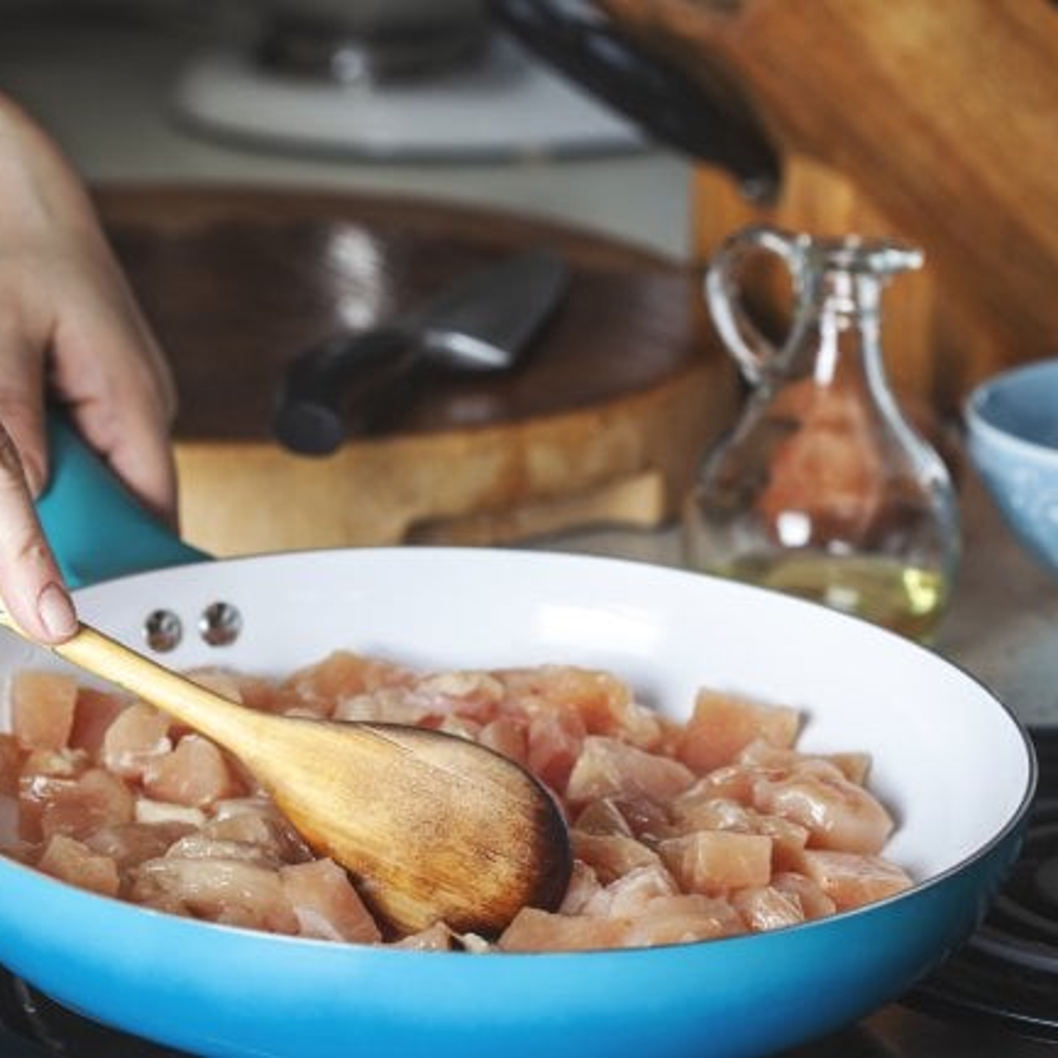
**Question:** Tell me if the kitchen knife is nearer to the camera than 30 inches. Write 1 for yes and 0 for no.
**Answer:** 0

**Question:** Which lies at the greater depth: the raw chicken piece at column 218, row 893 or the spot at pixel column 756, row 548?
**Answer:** The spot at pixel column 756, row 548, I'd say.

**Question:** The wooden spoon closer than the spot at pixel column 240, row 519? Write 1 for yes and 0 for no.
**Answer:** 1

